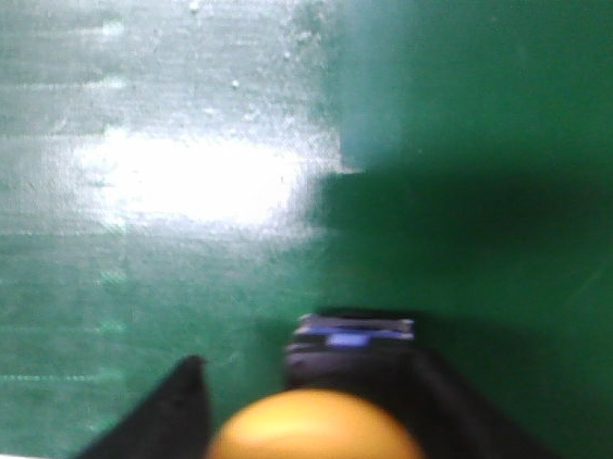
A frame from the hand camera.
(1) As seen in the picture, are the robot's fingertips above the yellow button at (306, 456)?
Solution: Yes.
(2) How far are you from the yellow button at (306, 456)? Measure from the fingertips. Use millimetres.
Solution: 24mm.
